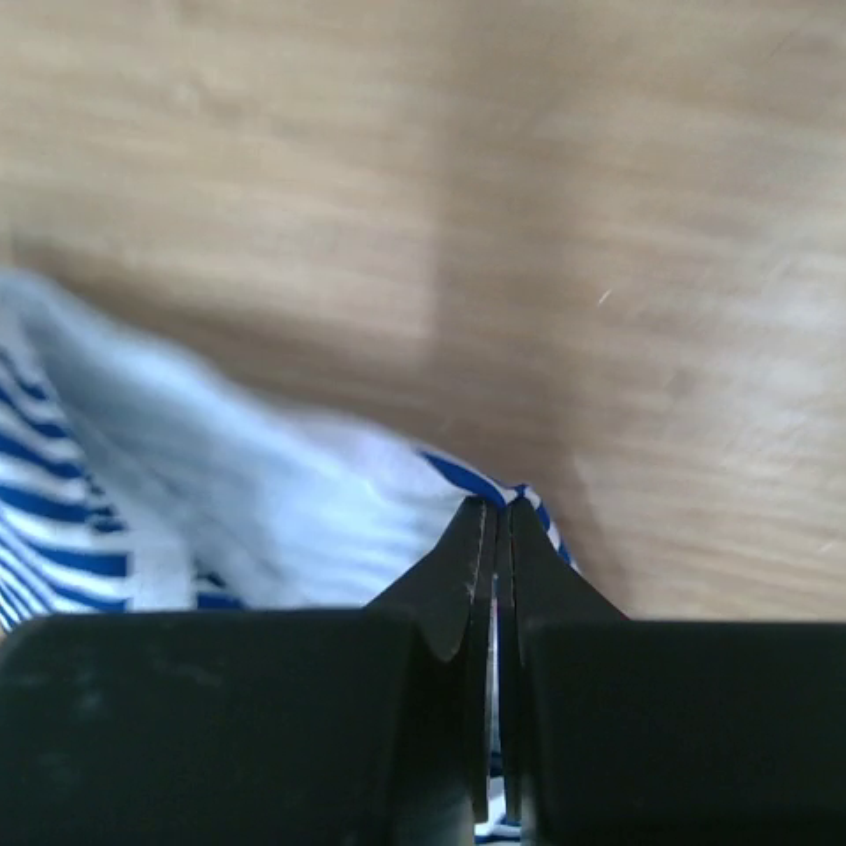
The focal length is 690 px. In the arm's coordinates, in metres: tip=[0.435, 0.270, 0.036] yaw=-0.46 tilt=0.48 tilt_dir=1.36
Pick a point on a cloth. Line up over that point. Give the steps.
Cloth: pixel (133, 483)
Where the gripper would land: (507, 468)
Offset right in the picture ~ -0.093 m
Offset up in the picture ~ -0.007 m
Picture right, in the arm's axes = (cos(yaw), sin(yaw)) = (cos(-0.46), sin(-0.46)) = (0.896, -0.444)
Picture up, in the arm's axes = (-sin(yaw), cos(yaw)) = (0.444, 0.896)
Move = offset right * picture right + offset up * picture up = -0.093 * (0.896, -0.444) + (-0.007) * (0.444, 0.896) = (-0.086, 0.035) m
New position = tip + move = (0.435, 0.270) + (-0.086, 0.035) = (0.349, 0.305) m
Distance to move = sqrt((-0.086)**2 + 0.035**2) = 0.093 m
Lined up before moving (within 0.02 m)? 0.093 >= 0.02, so no
